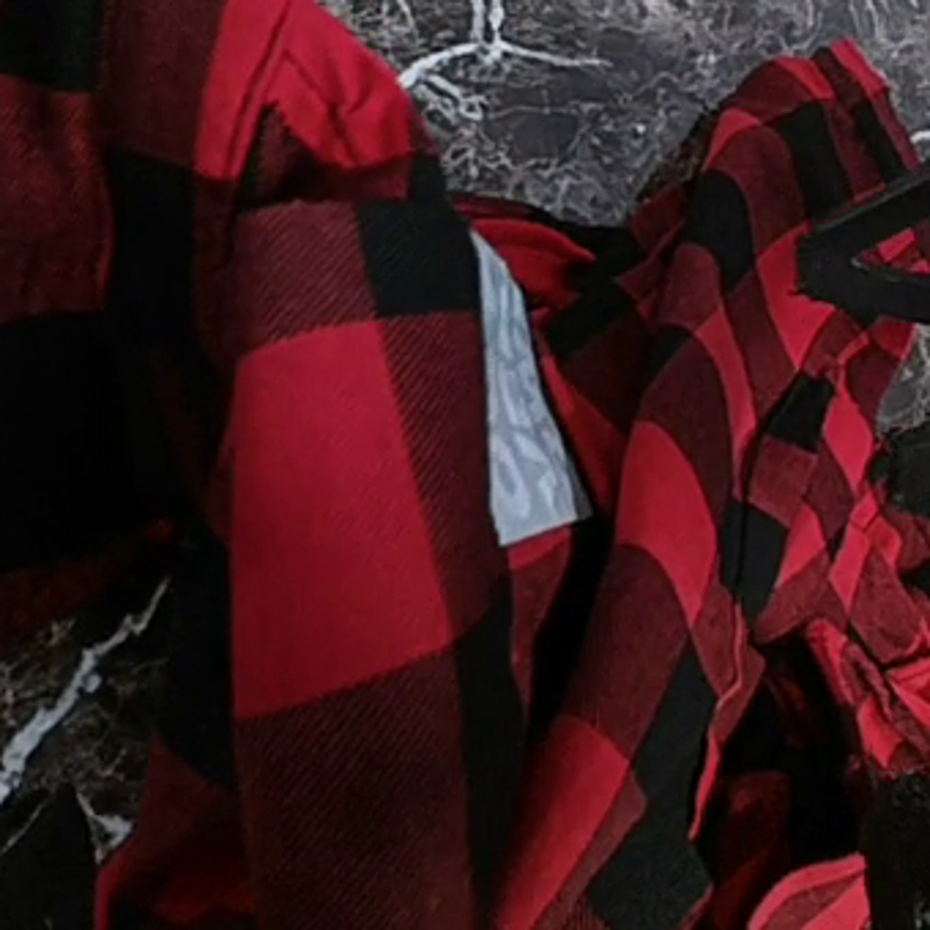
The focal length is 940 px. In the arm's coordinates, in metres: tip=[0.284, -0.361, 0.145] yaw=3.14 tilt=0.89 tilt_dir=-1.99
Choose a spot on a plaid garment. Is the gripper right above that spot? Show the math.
Plaid garment: pixel (553, 775)
Spot straight below the gripper: (419, 847)
Gap right in the picture ≈ 0.031 m
Gap up in the picture ≈ 0.006 m
Picture right, in the arm's axes = (cos(yaw), sin(yaw)) = (cos(3.14), sin(3.14)) = (-1.000, 0.002)
Picture up, in the arm's axes = (-sin(yaw), cos(yaw)) = (-0.002, -1.000)
Move = gap right × picture right + gap up × picture up = 0.031 × (-1.000, 0.002) + 0.006 × (-0.002, -1.000) = (-0.031, -0.006) m
Goal = tip + move = (0.284, -0.361) + (-0.031, -0.006) = (0.253, -0.367) m
Length of the move = √((-0.031)² + (-0.006)²) = 0.032 m
Lined up (within 0.02 m)? 0.032 ≥ 0.02, so no
